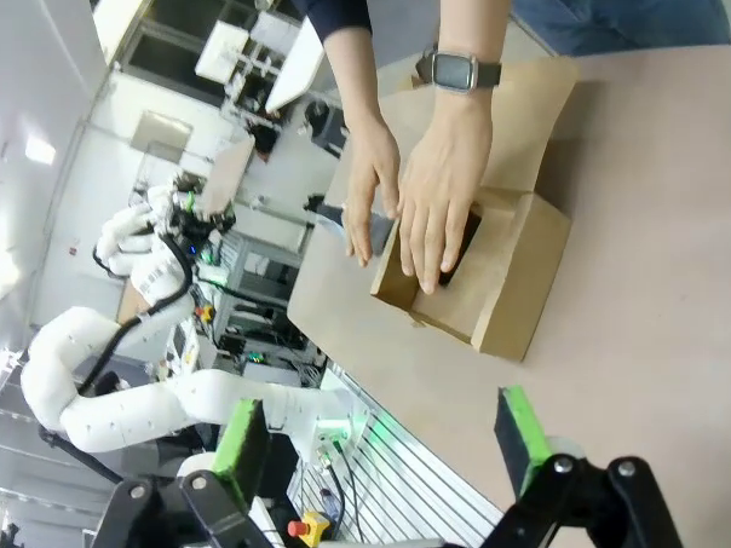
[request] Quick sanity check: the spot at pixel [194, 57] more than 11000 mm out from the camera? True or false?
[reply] false
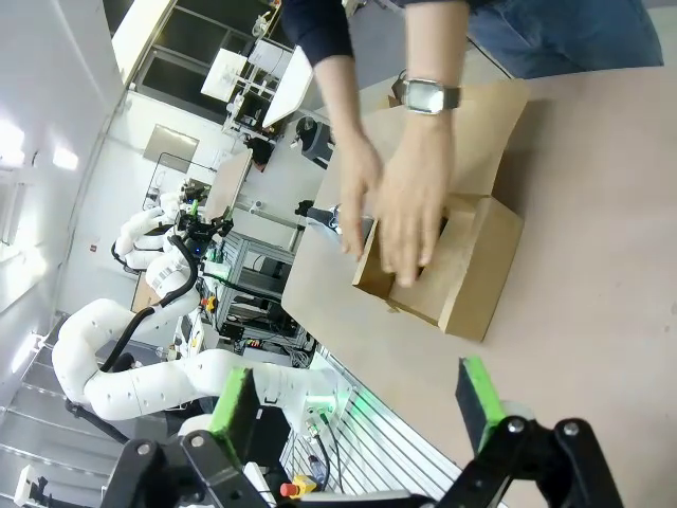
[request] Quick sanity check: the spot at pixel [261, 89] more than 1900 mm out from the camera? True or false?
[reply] true
